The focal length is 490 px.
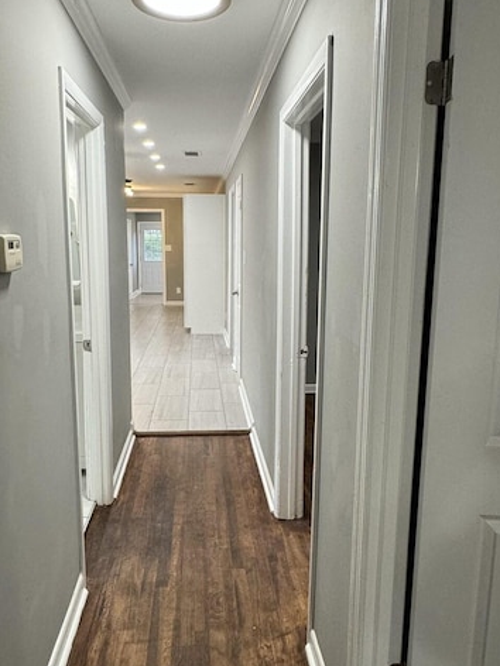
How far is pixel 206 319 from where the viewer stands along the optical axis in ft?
24.4

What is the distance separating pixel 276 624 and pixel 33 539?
102cm

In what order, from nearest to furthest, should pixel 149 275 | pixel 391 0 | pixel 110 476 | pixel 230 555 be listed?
1. pixel 391 0
2. pixel 230 555
3. pixel 110 476
4. pixel 149 275

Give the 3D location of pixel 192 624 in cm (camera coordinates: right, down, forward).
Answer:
(-22, 111, 192)

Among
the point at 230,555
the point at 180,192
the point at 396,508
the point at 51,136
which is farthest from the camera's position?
the point at 180,192

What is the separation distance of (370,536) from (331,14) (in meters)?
1.46

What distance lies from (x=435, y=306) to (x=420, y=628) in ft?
2.62

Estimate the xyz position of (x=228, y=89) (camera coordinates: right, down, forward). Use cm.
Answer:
(-15, -157, 308)

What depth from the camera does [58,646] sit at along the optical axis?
5.57 ft

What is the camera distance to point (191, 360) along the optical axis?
5.77 meters

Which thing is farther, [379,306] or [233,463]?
[233,463]

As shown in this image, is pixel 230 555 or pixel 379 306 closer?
pixel 379 306

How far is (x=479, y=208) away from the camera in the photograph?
1.05 meters

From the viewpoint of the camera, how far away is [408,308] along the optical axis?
1.11 m

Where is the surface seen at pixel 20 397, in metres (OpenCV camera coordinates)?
(-0.63, 0.17, 1.34)

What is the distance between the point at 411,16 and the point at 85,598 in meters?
2.26

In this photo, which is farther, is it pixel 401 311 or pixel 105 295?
pixel 105 295

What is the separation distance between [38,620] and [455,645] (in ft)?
3.87

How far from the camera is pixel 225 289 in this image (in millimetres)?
7357

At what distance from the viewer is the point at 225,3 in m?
1.79

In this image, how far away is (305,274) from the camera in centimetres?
237

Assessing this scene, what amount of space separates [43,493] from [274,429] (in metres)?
1.42

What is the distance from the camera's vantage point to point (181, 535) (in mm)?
2483
